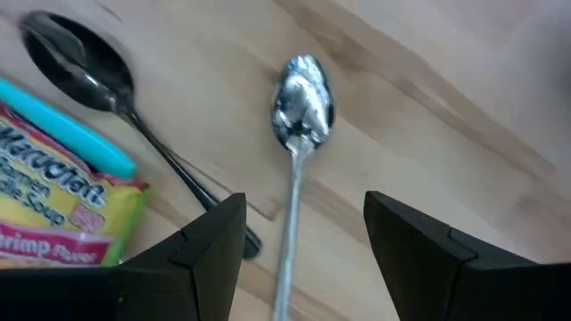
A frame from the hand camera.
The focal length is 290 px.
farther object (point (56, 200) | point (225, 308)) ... Point (56, 200)
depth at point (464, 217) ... 7.9 inches
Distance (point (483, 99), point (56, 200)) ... 10.5 inches
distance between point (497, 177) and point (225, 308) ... 7.8 inches
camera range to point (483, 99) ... 7.3 inches
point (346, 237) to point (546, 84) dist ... 6.4 inches
